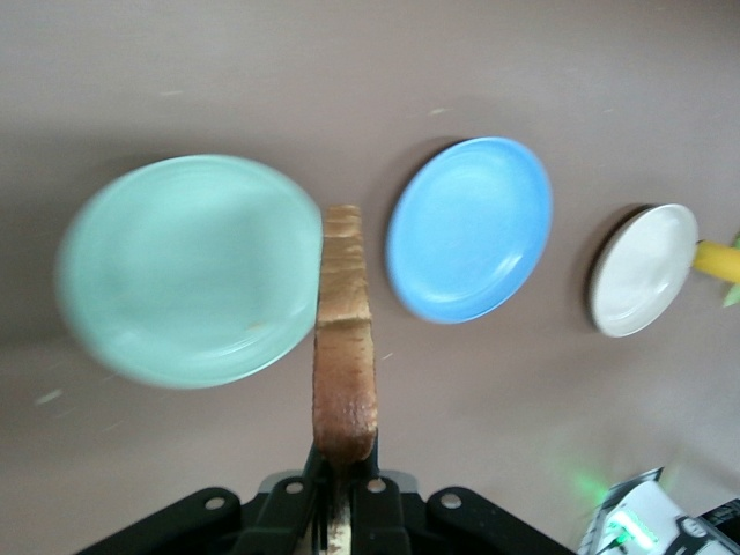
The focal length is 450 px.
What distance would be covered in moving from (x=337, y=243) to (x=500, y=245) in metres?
0.361

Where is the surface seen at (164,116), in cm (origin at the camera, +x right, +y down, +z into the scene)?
(-15.5, -12.4, 33.1)

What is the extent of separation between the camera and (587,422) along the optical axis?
0.756 m

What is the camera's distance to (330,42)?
357 millimetres

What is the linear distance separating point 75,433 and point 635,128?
671mm

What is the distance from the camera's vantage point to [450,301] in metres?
0.497

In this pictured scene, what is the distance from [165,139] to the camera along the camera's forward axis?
33.7cm

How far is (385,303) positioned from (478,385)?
0.677 ft

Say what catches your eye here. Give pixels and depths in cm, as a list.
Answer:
- green plate (191, 268): 37.4 cm
- blue plate (470, 229): 47.3 cm
- bread slice (345, 334): 13.4 cm

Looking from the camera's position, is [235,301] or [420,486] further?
[420,486]

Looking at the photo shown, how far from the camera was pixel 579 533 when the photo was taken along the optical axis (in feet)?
3.037

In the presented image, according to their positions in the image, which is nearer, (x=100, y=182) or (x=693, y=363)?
(x=100, y=182)

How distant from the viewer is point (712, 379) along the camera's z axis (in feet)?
2.909

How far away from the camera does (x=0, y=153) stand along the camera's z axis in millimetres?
301

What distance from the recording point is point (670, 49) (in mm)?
499

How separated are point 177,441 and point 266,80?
1.148 feet

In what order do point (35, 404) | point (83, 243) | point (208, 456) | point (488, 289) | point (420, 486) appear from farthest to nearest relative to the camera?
1. point (420, 486)
2. point (488, 289)
3. point (208, 456)
4. point (35, 404)
5. point (83, 243)

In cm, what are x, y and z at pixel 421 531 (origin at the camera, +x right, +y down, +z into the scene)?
(1.2, 6.0, 10.7)
